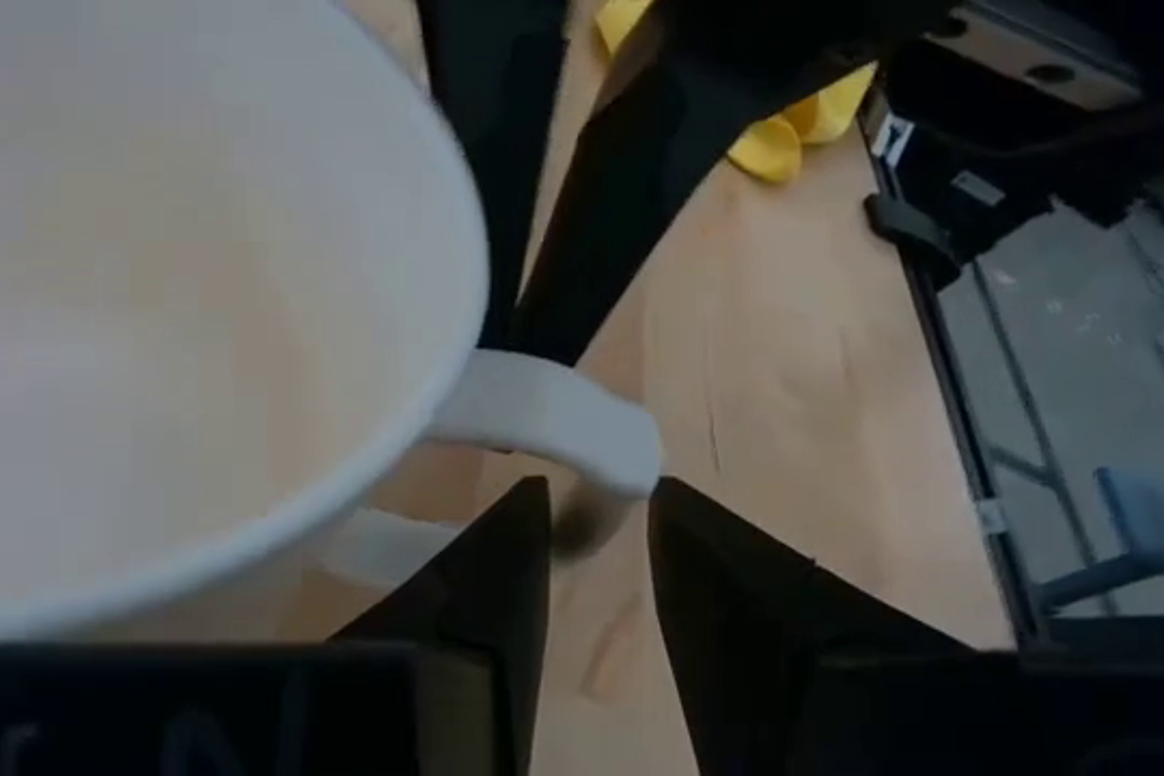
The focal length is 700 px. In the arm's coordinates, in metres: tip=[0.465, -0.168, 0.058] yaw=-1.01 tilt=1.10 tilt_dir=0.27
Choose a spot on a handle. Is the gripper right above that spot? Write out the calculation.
Handle: at (613, 466)
Going straight down, the gripper lands at: (463, 634)
Offset right in the image ≈ -0.015 m, ignoring height (the point only appears right of the landing spot because of the viewpoint)
Offset up in the image ≈ -0.006 m, ignoring height (the point only appears above the landing spot because of the viewpoint)
Image right, in the arm's axes = (cos(yaw), sin(yaw)) = (cos(-1.01), sin(-1.01)) = (0.532, -0.847)
Image up, in the arm's axes = (-sin(yaw), cos(yaw)) = (0.847, 0.532)
Move = offset right * image right + offset up * image up = -0.015 * (0.532, -0.847) + (-0.006) * (0.847, 0.532) = (-0.013, 0.010) m
Target = tip + move = (0.465, -0.168) + (-0.013, 0.010) = (0.452, -0.158) m
Length of the move = sqrt((-0.013)^2 + 0.010^2) = 0.016 m
Lined up (within 0.02 m)? 0.016 < 0.02, so yes
